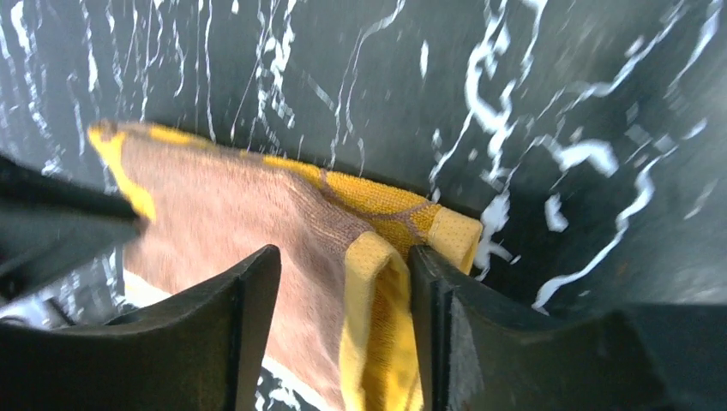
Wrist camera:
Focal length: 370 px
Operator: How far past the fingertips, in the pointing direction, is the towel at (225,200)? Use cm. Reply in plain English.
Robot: 4.7 cm forward.
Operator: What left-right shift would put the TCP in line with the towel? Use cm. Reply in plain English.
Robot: Approximately 6.3 cm left.
